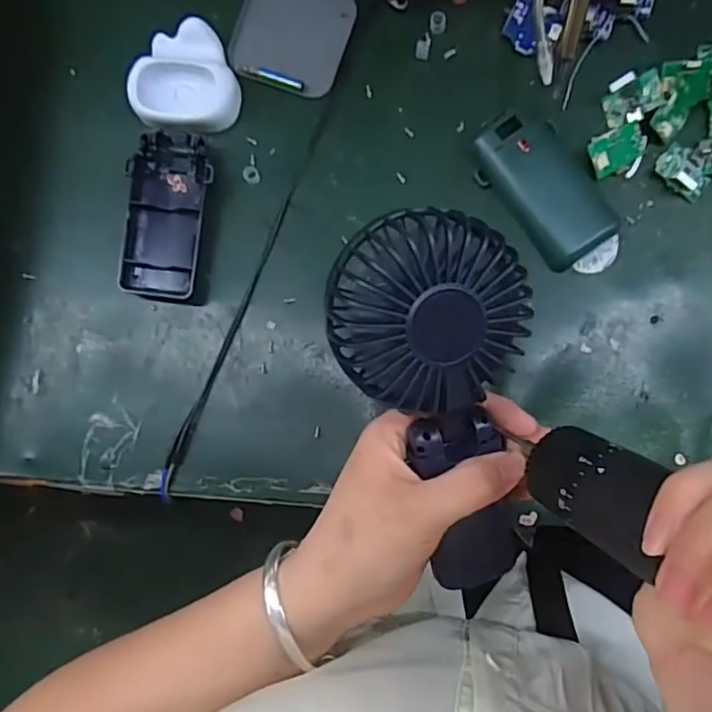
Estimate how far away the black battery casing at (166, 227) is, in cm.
34.7
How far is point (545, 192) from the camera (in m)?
0.326
